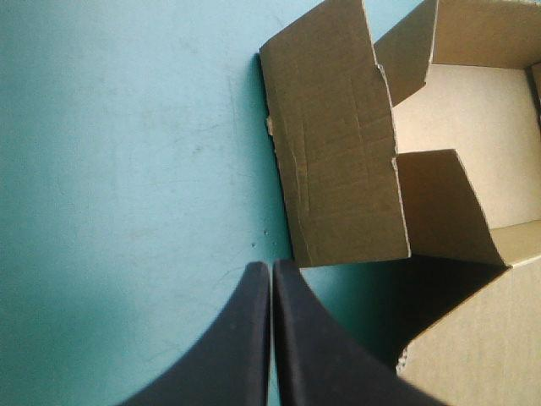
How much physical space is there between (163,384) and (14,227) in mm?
222

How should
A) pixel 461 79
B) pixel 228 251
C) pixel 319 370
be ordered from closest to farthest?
pixel 319 370
pixel 228 251
pixel 461 79

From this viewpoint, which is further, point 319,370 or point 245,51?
point 245,51

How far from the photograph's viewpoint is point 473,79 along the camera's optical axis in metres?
0.455

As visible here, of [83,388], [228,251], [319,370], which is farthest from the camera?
[228,251]

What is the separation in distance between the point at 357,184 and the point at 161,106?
0.149 m

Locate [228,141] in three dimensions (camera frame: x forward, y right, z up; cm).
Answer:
(31.7, -2.9, 3.1)

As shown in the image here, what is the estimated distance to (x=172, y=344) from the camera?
265 mm

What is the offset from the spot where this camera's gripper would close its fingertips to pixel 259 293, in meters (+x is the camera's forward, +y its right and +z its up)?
(-0.024, -0.003, 0.006)

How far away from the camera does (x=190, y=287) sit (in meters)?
0.279

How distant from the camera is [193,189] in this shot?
0.969ft

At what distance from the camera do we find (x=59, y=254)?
0.822 feet

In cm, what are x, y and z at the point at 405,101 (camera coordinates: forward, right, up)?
(40.4, 13.3, 7.8)

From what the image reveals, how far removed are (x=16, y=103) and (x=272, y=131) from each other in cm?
17.3

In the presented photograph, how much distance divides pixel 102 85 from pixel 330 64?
0.503 ft

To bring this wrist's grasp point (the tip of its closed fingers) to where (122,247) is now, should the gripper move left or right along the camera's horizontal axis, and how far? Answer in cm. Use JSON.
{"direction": "left", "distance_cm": 9.3}

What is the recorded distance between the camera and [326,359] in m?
0.071

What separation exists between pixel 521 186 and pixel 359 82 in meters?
0.302

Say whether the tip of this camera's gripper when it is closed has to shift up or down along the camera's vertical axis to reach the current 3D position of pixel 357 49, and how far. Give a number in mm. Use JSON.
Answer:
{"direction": "up", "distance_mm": 112}

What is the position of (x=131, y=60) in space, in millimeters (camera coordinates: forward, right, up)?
(298, -96, 86)

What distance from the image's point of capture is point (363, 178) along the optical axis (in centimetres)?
25.6

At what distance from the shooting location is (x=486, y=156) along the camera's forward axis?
43.8 centimetres

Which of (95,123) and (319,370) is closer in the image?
(319,370)

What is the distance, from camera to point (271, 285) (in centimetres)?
10.3

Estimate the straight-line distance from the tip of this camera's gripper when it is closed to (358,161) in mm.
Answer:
155

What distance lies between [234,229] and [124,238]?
0.247 feet

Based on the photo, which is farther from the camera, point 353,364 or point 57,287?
point 57,287
